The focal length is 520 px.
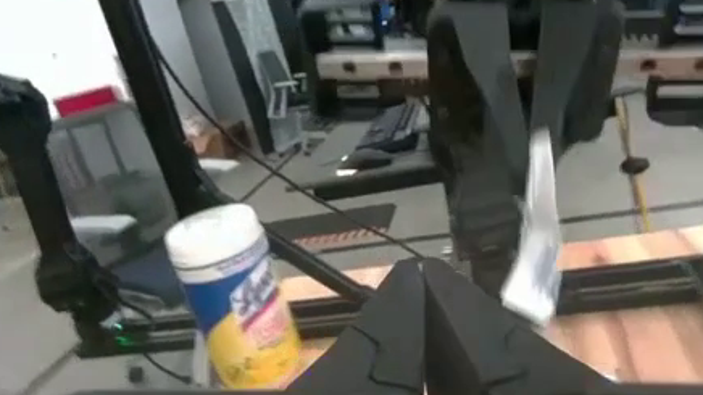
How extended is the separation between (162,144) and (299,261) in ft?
0.729

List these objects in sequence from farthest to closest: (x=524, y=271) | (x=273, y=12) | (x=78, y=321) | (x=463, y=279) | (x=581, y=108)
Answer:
(x=273, y=12)
(x=78, y=321)
(x=581, y=108)
(x=524, y=271)
(x=463, y=279)

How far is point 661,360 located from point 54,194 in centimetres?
78.5

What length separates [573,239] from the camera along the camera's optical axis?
2459mm

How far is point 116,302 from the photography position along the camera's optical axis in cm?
83.1

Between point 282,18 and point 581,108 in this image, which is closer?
point 581,108

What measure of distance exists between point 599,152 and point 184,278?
3.404m

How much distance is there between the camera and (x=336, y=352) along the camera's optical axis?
67 mm

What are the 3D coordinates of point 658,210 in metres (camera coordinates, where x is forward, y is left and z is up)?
(2.533, -1.534, -0.065)

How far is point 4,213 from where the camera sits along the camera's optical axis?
16.572 feet

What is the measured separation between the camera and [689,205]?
8.221 feet

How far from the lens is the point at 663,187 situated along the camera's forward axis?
2.753m

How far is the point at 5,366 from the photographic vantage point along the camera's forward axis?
2618 millimetres

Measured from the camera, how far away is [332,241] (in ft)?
10.291

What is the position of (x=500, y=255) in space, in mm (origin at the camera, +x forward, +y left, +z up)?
(636, -184, -71)

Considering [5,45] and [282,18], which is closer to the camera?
[5,45]

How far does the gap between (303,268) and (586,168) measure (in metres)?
2.994

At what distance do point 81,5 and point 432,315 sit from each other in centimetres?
549.3

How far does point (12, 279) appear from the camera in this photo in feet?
12.180

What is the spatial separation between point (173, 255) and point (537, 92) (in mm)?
499

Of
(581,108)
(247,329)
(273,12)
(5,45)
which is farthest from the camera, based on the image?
(273,12)

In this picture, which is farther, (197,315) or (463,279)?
(197,315)

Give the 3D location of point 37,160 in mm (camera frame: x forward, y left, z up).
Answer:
(724, 426, 51)
